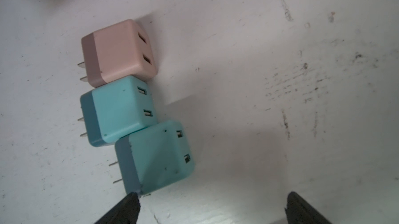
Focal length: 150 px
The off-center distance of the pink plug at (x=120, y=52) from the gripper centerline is seven centimetres left.
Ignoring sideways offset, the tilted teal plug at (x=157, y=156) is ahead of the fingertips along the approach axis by two centimetres.
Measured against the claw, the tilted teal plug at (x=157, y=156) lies left.
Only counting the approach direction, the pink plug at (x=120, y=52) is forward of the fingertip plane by six centimetres.
